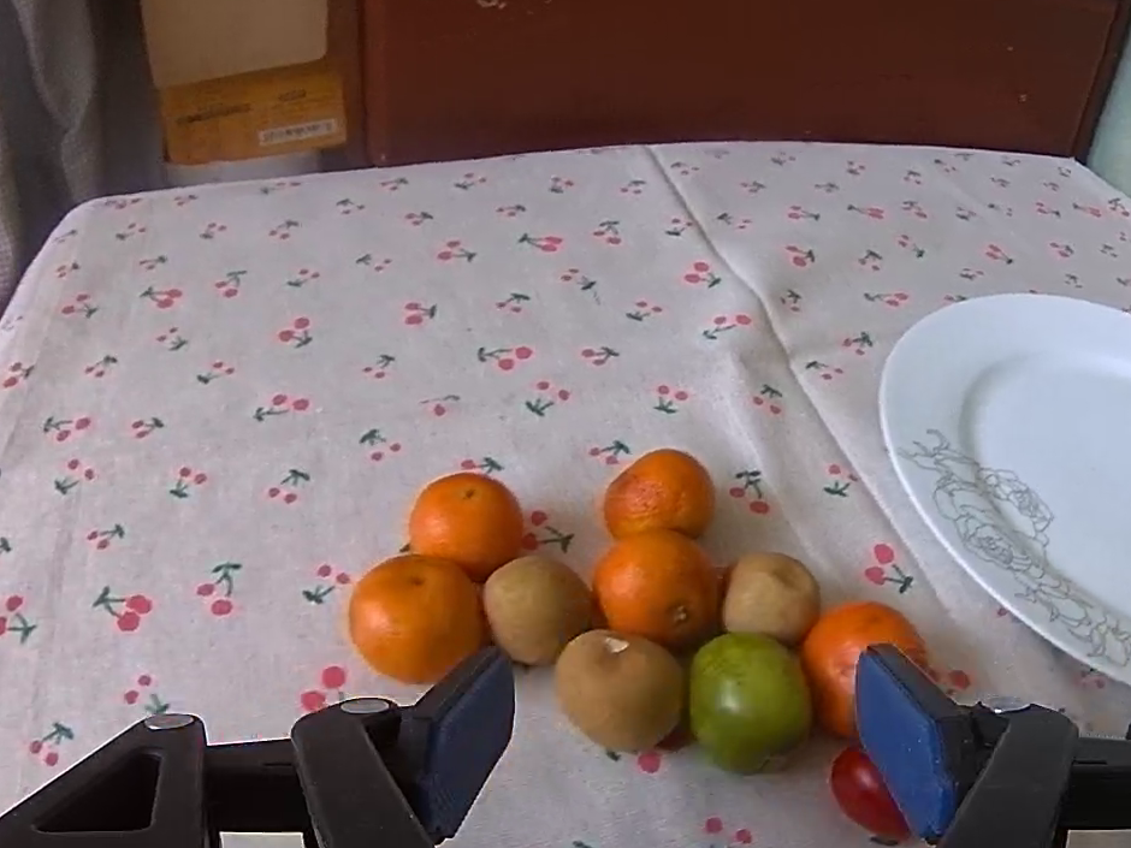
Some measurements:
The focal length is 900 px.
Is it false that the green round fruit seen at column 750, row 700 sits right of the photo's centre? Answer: No.
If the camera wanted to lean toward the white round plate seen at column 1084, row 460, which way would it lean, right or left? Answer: Right.
